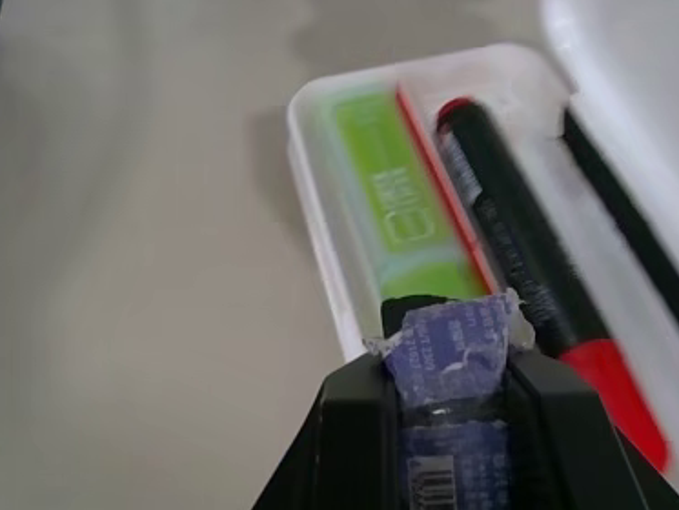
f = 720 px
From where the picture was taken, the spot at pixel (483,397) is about 78 millimeters away.
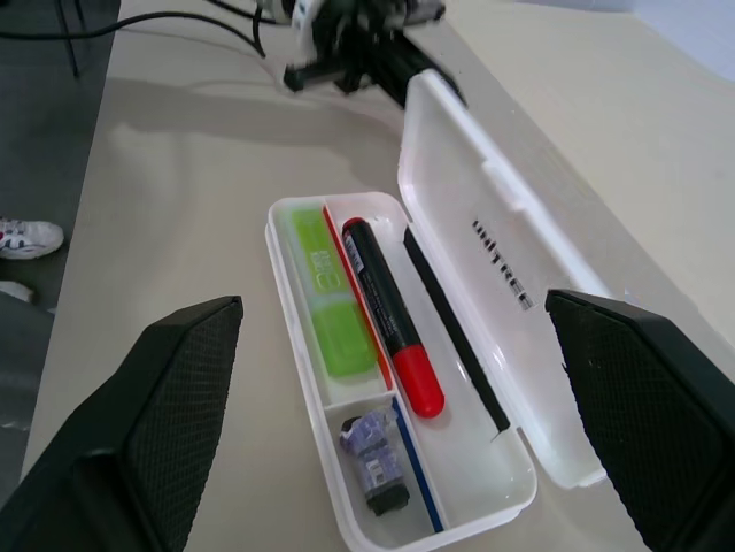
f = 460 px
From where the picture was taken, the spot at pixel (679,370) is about 64 millimeters away.
